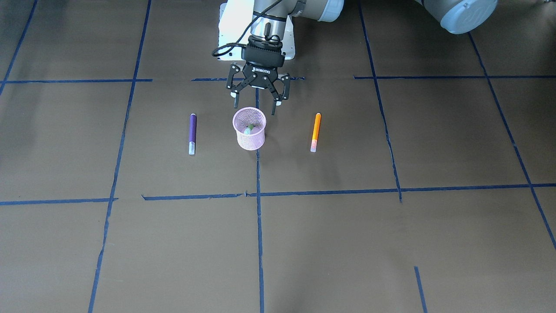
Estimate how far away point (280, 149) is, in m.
0.89
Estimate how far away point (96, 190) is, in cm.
81.9
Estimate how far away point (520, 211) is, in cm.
84.9
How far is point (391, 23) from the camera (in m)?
1.13
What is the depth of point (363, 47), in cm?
107.2
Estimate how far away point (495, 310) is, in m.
0.74
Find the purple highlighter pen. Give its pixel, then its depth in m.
(193, 128), 0.902 m
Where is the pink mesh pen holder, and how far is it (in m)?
(249, 122), 0.906 m
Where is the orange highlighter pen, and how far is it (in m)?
(317, 123), 0.927 m
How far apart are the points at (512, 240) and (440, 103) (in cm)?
45.0
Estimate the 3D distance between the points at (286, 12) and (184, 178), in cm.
50.6
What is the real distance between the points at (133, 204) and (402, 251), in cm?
72.8
